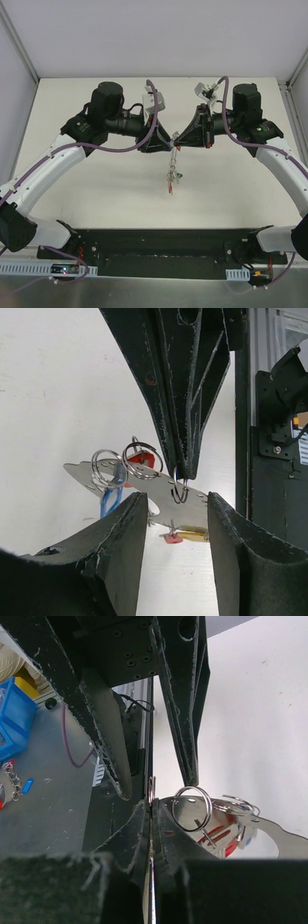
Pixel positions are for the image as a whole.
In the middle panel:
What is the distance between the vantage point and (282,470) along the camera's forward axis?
19.41 inches

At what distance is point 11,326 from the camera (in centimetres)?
54.3

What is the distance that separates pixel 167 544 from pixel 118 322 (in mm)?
356

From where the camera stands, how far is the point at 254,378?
1.868 feet

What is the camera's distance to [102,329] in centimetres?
56.7

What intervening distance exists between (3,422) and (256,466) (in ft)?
1.420

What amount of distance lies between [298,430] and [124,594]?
538 mm

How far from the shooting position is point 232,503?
1.504 feet

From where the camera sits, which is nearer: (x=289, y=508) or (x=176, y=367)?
(x=176, y=367)

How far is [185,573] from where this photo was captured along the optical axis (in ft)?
1.347

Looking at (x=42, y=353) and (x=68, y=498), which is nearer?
(x=68, y=498)

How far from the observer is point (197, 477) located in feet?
1.543

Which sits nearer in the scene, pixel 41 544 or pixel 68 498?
pixel 41 544

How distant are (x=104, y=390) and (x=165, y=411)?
0.405 m

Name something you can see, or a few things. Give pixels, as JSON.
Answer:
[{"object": "blue tag", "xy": [108, 499]}, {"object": "red tag", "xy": [142, 460]}, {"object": "keyring", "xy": [180, 493]}, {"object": "yellow tag", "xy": [193, 534]}]

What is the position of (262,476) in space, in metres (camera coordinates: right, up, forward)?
(0.196, -0.026, 0.484)

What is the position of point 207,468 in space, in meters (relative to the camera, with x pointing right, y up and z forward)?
(0.094, -0.012, 0.478)

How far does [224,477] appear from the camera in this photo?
1.559ft
